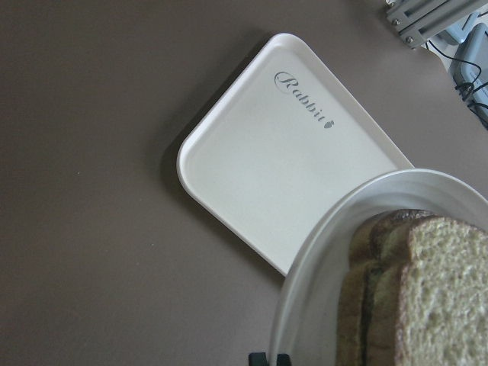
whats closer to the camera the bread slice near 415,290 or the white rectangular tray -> bread slice
